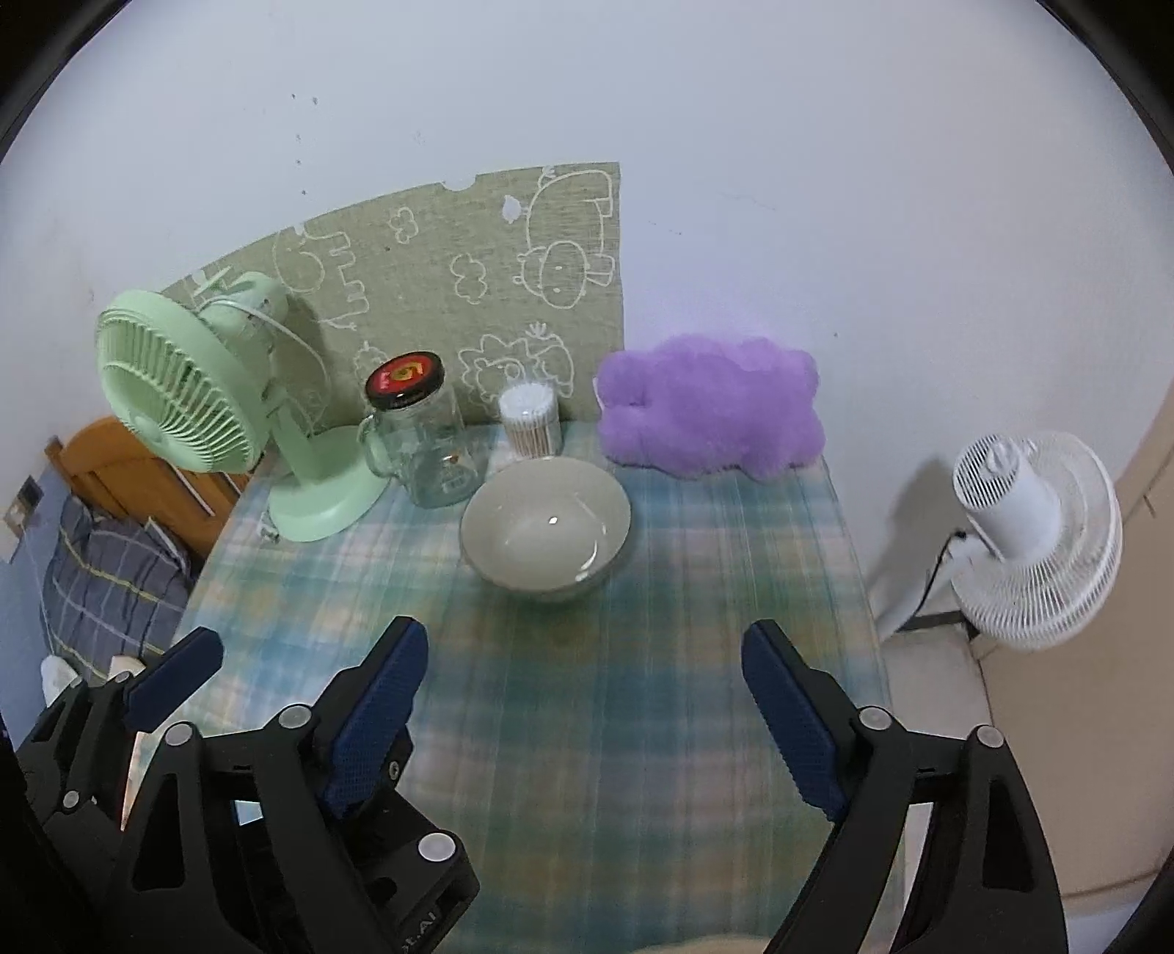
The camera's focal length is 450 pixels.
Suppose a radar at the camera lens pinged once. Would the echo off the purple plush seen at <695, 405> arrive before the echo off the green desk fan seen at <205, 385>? no
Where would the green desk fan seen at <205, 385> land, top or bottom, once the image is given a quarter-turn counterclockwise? bottom
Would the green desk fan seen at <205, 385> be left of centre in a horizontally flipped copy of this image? no
